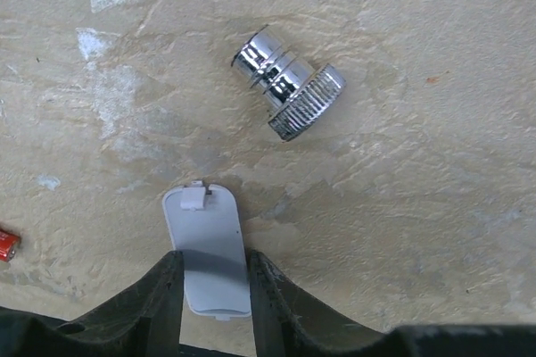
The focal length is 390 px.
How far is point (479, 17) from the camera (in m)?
0.107
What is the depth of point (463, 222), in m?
0.136
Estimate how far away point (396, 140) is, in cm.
12.5
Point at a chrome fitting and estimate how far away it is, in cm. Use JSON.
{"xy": [301, 89], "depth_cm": 10.0}
